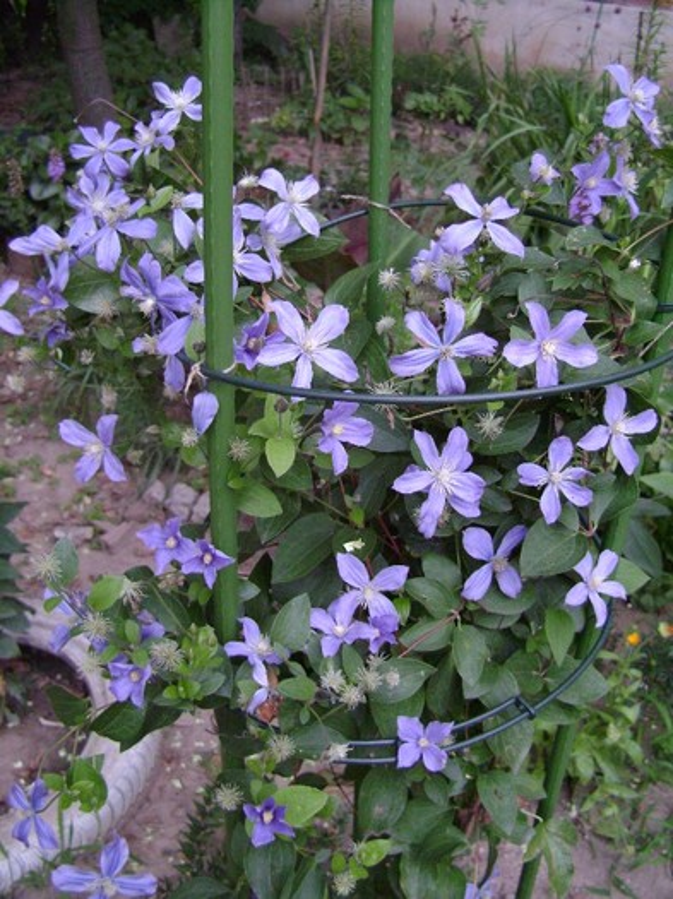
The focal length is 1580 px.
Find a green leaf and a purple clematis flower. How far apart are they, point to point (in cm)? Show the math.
Green leaf: pixel (303, 547), depth ≈ 123.4 cm
Purple clematis flower: pixel (442, 480), depth ≈ 115.1 cm
Offset across the image ≈ 11.6 cm
Depth offset = 123.4 - 115.1 = 8.3 cm
Total distance = √(offset across the image² + depth offset²) = √(11.6² + 8.3²) = 14.3 cm
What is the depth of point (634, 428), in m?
1.19
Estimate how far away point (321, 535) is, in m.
1.24
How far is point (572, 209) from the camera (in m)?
1.28
